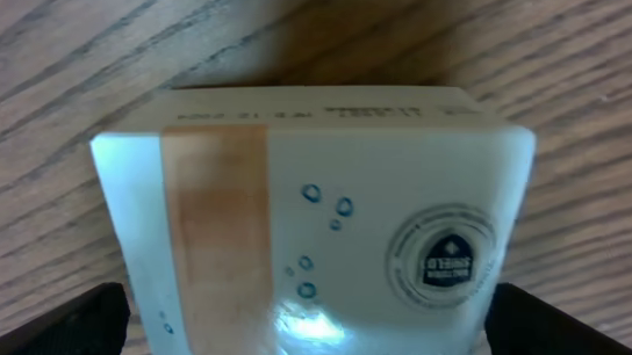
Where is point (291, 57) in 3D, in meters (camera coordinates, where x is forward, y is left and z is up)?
(0.094, 0.006, 0.030)

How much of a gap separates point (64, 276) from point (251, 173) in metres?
0.094

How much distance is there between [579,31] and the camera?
95 mm

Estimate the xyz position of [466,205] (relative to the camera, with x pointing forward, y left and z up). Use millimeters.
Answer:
(67, -26, -5)

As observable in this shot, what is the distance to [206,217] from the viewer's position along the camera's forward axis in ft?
0.224

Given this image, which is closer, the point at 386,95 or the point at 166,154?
the point at 166,154

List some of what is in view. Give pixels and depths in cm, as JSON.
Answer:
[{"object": "box", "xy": [328, 226], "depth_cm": 6.8}]

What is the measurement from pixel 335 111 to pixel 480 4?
5.0 centimetres

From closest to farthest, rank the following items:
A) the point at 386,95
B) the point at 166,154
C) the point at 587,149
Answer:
the point at 166,154 → the point at 386,95 → the point at 587,149

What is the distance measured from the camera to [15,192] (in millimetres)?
105

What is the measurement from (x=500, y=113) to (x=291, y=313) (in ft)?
0.249

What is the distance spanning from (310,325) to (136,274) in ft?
0.122

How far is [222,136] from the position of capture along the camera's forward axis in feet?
0.207

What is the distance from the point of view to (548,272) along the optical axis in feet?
0.418

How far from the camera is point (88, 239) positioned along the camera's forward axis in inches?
4.46

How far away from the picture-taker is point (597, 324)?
0.455 feet

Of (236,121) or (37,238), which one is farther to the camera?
(37,238)

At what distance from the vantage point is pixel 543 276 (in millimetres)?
128
